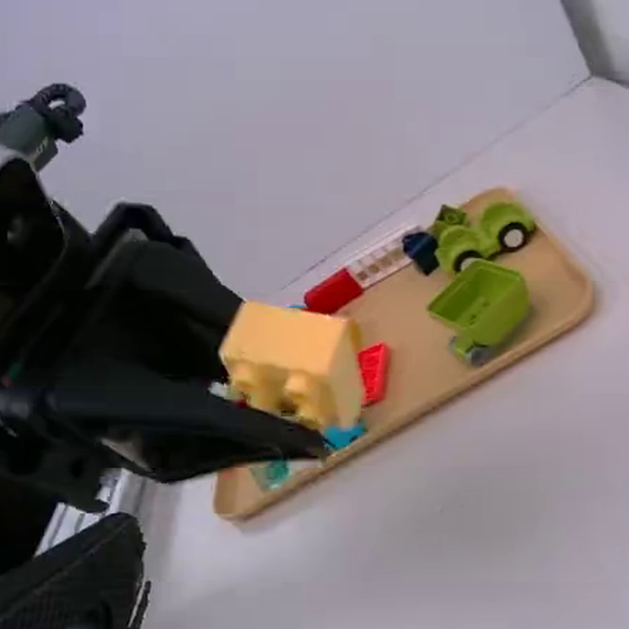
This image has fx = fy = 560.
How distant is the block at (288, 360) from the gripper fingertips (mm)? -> 83 millimetres.
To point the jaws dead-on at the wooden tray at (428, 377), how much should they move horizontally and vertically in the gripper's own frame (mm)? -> 24 millimetres to the right and 165 millimetres down.
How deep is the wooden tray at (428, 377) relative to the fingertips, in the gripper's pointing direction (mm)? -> 343 millimetres.
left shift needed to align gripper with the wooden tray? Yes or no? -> No.
